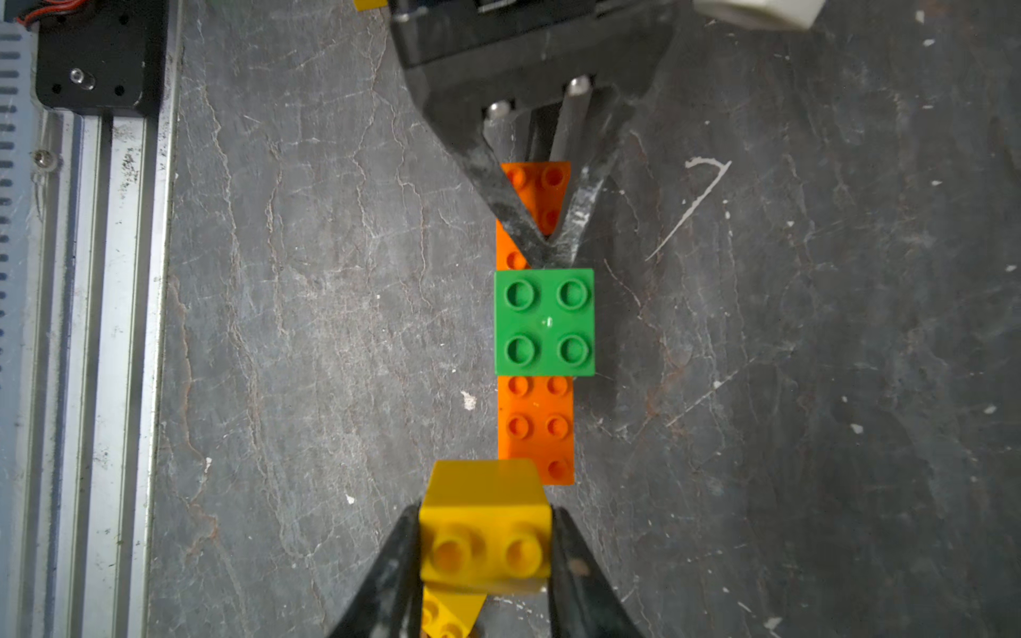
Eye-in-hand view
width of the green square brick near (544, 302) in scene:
31mm
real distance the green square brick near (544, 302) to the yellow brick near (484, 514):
59mm
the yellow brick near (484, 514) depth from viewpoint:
83mm
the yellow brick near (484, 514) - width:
30mm
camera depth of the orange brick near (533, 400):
145mm
